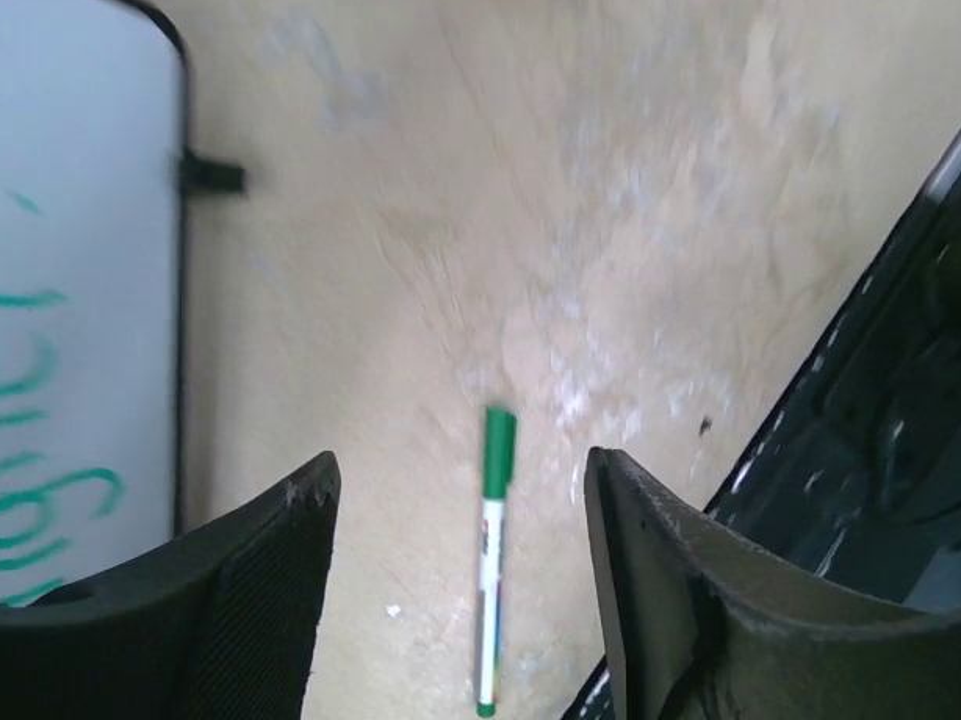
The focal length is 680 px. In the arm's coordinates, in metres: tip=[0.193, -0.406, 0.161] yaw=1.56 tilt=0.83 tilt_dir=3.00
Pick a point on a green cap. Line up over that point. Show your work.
Green cap: at (498, 450)
Spot straight below the gripper: (440, 403)
Offset right in the image: about 0.026 m
Offset up in the image: about -0.022 m
Image right, in the arm's axes = (cos(yaw), sin(yaw)) = (cos(1.56), sin(1.56)) = (0.011, 1.000)
Image up, in the arm's axes = (-sin(yaw), cos(yaw)) = (-1.000, 0.011)
Move = offset right * image right + offset up * image up = 0.026 * (0.011, 1.000) + (-0.022) * (-1.000, 0.011) = (0.022, 0.026) m
Target = tip + move = (0.193, -0.406) + (0.022, 0.026) = (0.215, -0.380) m
Length of the move = sqrt(0.022^2 + 0.026^2) = 0.034 m
Lined up already (within 0.02 m)? 0.034 >= 0.02, so no
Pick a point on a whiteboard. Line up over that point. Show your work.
Whiteboard: at (10, 74)
Spot straight below the gripper: (440, 403)
Offset right in the image: about -0.135 m
Offset up in the image: about 0.107 m
Image right, in the arm's axes = (cos(yaw), sin(yaw)) = (cos(1.56), sin(1.56)) = (0.011, 1.000)
Image up, in the arm's axes = (-sin(yaw), cos(yaw)) = (-1.000, 0.011)
Move = offset right * image right + offset up * image up = -0.135 * (0.011, 1.000) + 0.107 * (-1.000, 0.011) = (-0.108, -0.134) m
Target = tip + move = (0.193, -0.406) + (-0.108, -0.134) = (0.085, -0.540) m
Length of the move = sqrt((-0.108)^2 + (-0.134)^2) = 0.172 m
Lined up already (within 0.02 m)? 0.172 >= 0.02, so no
